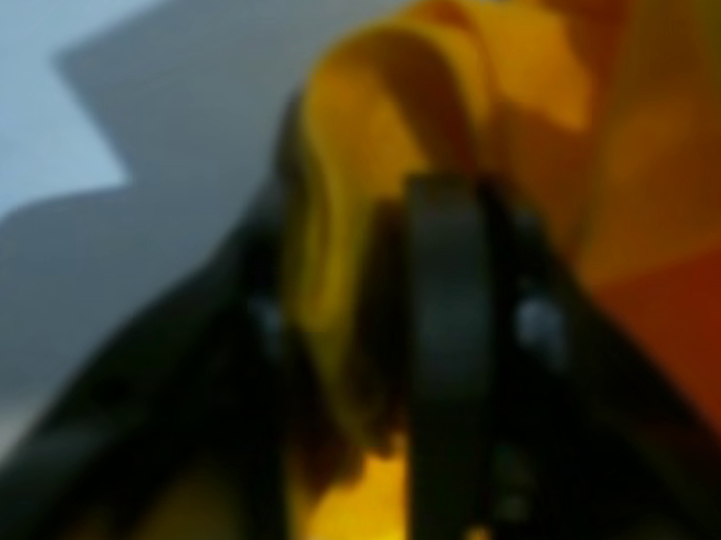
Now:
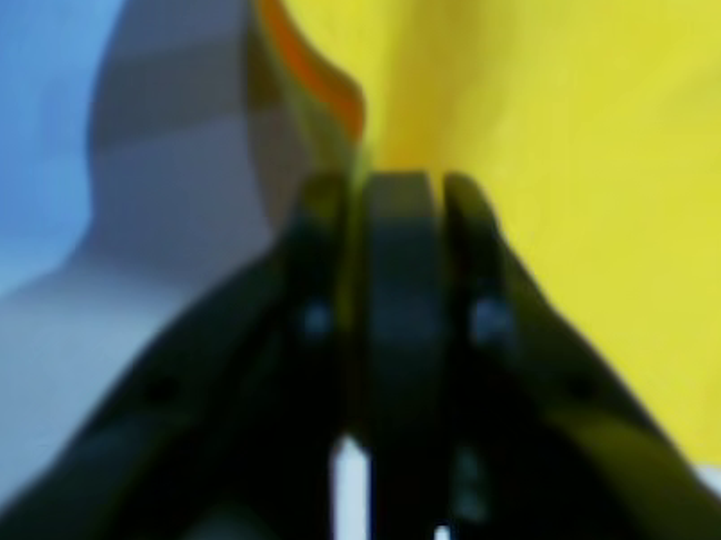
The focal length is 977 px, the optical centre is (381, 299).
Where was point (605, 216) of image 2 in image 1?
out of view
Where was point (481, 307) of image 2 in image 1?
on the gripper
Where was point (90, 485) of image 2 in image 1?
on the gripper
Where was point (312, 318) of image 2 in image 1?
on the gripper
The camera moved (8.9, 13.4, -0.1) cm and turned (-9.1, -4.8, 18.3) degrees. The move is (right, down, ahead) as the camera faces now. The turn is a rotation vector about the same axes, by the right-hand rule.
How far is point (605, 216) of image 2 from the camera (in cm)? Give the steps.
In image 1: out of view, so can't triangulate
Depth by eye ≈ 20.2 cm
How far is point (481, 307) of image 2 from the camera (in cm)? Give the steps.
In image 1: it moves with the camera, so can't triangulate
Depth by eye ≈ 9.6 cm
